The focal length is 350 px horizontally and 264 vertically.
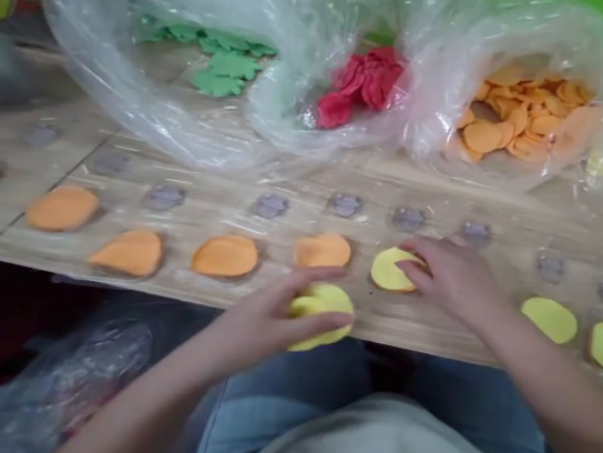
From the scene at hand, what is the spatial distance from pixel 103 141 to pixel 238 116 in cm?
15.7

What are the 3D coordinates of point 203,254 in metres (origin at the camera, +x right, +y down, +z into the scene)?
(-0.092, 0.037, 0.410)

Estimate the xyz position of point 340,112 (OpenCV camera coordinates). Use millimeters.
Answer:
(55, -206, 468)

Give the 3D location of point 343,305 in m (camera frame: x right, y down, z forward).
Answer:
(0.041, 0.093, 0.321)

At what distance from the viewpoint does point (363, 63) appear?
1.481 ft

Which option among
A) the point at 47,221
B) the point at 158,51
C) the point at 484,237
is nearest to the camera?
the point at 484,237

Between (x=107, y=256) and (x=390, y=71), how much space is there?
448mm

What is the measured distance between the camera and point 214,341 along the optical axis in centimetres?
27.0

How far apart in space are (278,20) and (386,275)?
1.310 feet

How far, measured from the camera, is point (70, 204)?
438mm

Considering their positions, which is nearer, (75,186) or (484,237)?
(484,237)

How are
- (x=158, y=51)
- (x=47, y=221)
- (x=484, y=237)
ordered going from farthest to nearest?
1. (x=158, y=51)
2. (x=47, y=221)
3. (x=484, y=237)

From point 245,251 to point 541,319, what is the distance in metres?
0.337

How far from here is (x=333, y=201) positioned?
0.435m

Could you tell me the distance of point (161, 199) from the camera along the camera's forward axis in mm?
451

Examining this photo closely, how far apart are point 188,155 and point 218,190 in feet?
0.192

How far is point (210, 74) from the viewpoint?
20.44 inches

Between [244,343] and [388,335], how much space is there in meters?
0.164

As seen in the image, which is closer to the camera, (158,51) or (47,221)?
(47,221)

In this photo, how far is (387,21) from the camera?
0.384 metres

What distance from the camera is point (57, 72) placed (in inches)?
20.64

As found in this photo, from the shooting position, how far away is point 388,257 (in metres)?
0.371
